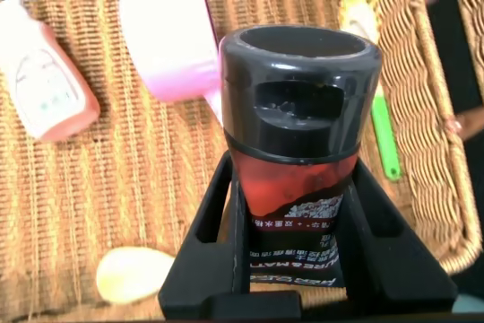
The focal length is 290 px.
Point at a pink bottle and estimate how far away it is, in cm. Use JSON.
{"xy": [43, 76], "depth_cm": 22.4}
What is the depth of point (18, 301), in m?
0.226
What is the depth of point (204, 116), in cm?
26.1
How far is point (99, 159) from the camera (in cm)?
24.6
